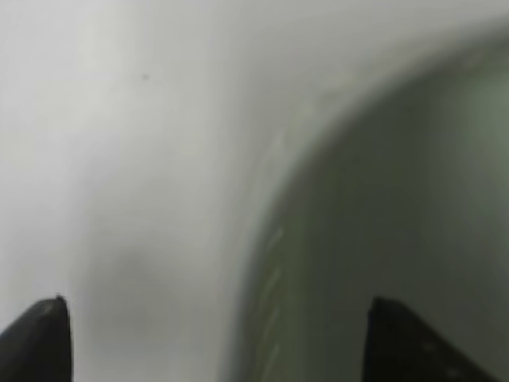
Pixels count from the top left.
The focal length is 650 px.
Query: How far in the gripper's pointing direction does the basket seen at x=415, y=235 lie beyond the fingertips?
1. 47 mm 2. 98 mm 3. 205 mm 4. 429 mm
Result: 1.
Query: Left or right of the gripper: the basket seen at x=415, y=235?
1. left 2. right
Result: 2.
